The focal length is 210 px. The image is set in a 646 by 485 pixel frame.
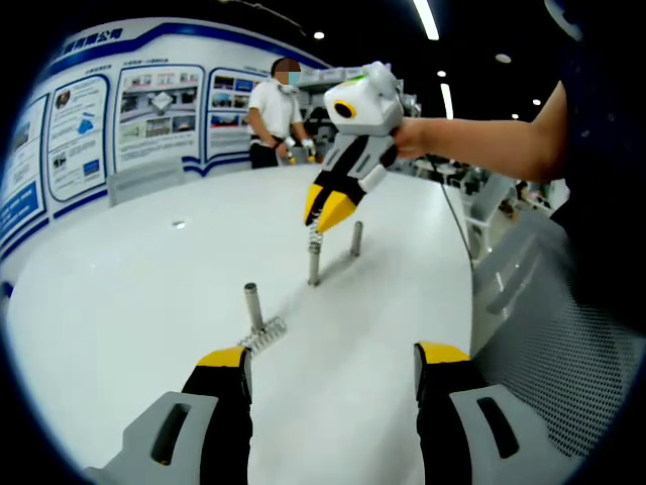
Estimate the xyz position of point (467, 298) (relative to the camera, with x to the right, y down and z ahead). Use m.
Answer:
(0.206, 0.076, 0.262)

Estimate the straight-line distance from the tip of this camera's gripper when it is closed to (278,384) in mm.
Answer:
79

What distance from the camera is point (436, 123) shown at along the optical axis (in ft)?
0.742

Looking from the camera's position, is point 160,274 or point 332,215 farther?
point 160,274

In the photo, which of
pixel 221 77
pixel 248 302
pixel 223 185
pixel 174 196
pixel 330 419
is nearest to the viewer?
pixel 330 419

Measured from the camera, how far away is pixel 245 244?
0.359 metres

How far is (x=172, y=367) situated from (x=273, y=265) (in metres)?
0.204

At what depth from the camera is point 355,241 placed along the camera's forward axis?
0.336m

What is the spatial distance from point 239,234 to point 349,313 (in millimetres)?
270

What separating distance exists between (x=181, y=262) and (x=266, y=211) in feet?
0.882

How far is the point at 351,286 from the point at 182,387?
23.3cm

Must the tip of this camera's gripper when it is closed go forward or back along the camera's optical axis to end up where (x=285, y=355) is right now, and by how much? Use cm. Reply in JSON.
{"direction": "forward", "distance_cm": 6.2}

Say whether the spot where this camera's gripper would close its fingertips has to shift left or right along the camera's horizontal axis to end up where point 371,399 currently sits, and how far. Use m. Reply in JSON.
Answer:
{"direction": "right", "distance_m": 0.032}

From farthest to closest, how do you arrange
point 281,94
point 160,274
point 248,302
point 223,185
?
1. point 281,94
2. point 223,185
3. point 160,274
4. point 248,302

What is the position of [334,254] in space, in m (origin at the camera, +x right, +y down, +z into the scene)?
(0.010, 0.011, 0.352)

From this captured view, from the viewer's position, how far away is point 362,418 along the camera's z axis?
0.125 metres

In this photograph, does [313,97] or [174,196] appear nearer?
[174,196]

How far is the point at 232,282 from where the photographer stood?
0.263 metres

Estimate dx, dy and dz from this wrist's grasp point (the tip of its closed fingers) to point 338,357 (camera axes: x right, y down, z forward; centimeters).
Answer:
(0.6, 4.3, 6.5)

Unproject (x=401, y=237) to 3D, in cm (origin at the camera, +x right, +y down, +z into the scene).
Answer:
(15.3, -2.0, 43.4)

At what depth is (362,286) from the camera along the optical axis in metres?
0.281

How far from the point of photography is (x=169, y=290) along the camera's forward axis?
8.92 inches

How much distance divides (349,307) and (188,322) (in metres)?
0.188

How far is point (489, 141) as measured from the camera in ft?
0.656

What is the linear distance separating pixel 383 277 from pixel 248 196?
0.517 metres

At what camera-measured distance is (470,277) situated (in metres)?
0.313

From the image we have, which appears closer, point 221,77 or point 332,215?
point 332,215
